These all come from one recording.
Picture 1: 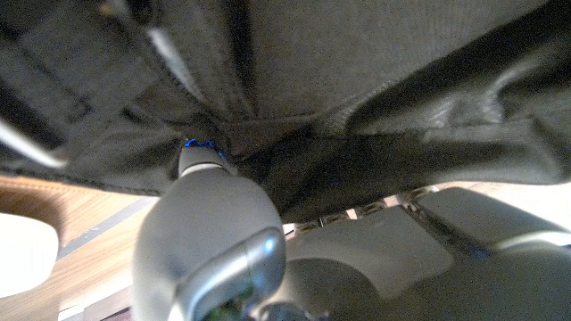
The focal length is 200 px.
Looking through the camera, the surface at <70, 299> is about 28.9 cm away.
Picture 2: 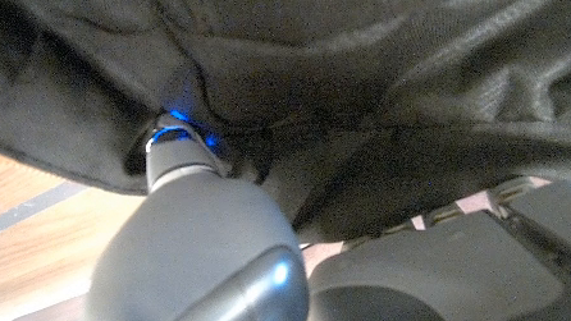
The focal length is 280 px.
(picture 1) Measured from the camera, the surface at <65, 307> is 31.0 cm away.
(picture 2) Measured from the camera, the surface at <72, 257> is 38.6 cm away.
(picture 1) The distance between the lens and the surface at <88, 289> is 27.7 cm.
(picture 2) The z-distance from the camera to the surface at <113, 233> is 34.4 cm.
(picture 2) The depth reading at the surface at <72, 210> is 28.1 cm.
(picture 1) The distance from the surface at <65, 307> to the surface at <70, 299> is 4.6 cm.
